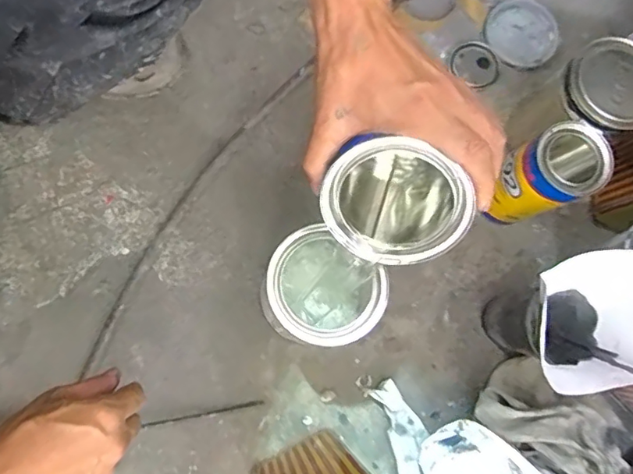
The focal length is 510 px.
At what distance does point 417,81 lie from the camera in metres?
0.332

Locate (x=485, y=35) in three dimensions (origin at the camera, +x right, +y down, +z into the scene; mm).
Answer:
(216, -262, 698)

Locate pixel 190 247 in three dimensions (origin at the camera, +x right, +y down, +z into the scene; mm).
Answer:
(-143, 12, 566)

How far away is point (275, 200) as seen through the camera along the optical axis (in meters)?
0.593

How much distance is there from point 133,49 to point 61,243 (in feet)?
0.850

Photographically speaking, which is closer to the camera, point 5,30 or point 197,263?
point 5,30

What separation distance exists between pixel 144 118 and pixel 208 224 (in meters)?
0.148

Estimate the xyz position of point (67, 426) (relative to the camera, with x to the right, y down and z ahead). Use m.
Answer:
(-0.172, 0.131, 0.334)

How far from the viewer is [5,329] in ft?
1.699

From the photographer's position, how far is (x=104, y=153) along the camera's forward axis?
569 mm

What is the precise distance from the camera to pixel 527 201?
54.9 cm

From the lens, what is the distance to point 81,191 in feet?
1.819

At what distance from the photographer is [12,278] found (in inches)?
20.90

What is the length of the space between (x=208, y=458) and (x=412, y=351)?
0.813 feet

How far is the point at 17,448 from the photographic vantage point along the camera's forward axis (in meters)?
0.311

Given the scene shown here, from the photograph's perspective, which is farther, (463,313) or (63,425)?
(463,313)

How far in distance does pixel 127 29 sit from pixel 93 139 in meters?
0.304

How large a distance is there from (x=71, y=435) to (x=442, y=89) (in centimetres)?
33.7

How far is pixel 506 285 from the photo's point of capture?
1.997ft

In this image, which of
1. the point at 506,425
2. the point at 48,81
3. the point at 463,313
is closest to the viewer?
the point at 48,81

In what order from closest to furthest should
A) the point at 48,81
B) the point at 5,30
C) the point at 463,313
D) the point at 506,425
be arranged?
the point at 5,30
the point at 48,81
the point at 506,425
the point at 463,313

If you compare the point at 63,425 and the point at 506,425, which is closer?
the point at 63,425
